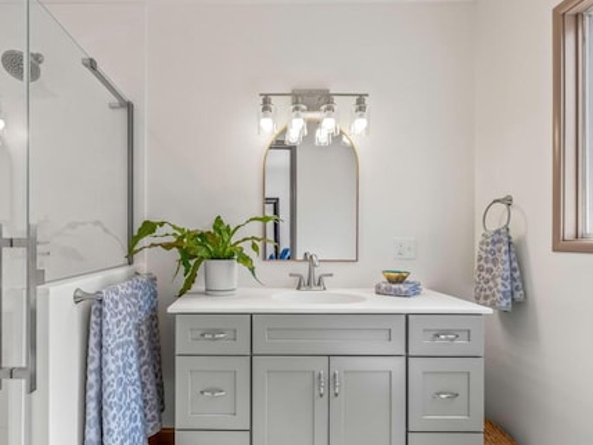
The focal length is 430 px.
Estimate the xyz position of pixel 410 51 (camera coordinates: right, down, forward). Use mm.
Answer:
(588, -892, 2412)

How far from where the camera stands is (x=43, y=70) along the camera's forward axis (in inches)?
48.6

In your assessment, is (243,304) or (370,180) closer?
(243,304)

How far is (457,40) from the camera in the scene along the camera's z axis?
96.0 inches

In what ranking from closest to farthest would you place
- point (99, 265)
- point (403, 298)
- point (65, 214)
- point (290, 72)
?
1. point (65, 214)
2. point (99, 265)
3. point (403, 298)
4. point (290, 72)

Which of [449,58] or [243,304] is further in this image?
[449,58]

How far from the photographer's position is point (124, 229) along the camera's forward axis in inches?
79.9

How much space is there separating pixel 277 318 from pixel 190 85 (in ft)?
4.38

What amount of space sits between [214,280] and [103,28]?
1.45m

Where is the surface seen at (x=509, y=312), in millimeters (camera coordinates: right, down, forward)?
(967, 419, 2105)

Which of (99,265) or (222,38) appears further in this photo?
(222,38)

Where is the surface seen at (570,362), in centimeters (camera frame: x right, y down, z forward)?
(101, 53, 172)

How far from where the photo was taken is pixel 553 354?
1.81 metres

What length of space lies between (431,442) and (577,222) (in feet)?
3.29

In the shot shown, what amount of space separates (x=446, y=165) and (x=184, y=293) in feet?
4.97

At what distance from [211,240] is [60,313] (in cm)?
86

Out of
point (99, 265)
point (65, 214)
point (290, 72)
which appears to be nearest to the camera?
point (65, 214)

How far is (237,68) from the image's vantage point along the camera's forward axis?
2313 mm

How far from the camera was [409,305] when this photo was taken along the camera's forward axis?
1.79 metres

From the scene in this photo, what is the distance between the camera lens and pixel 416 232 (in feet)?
7.86

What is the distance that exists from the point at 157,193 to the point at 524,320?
1836 millimetres

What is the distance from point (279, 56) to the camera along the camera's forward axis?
7.67 ft

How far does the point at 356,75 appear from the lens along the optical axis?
2.38 meters
